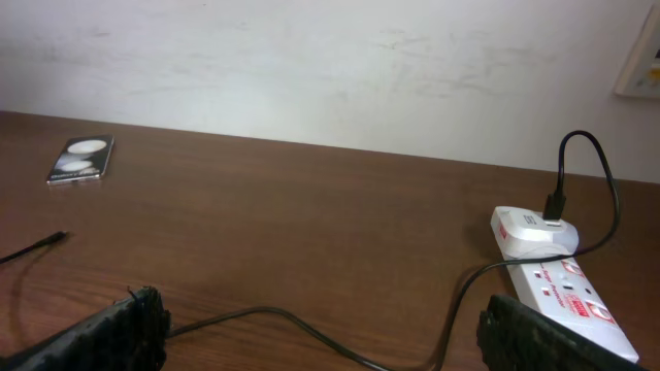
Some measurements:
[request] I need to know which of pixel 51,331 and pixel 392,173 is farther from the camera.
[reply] pixel 392,173
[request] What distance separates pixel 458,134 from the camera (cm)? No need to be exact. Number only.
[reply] 58
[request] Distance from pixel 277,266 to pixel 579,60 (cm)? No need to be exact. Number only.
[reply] 53
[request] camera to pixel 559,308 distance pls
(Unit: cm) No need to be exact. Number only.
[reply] 28
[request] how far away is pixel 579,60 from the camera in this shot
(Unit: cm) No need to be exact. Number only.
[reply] 50
